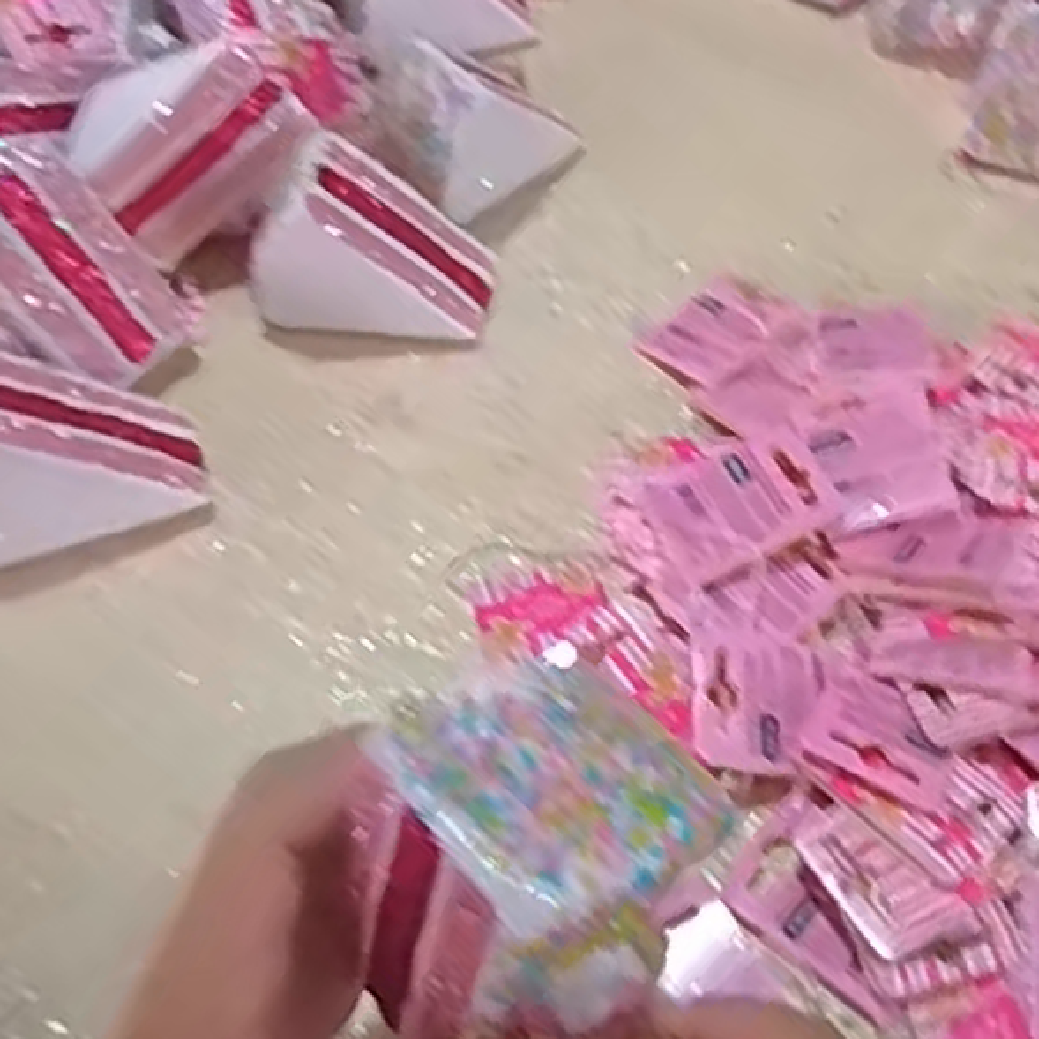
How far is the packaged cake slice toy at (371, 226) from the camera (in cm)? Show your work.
Edges: (249, 260), (494, 260)
Physical size ≈ 9.8 cm
Size in the image = 494 - 249 = 245 px
Focal length ≈ 1250 px
Distance from the camera = focal length · physical size / size in the image = 1250 · 9.8 / 245 = 50.0 cm
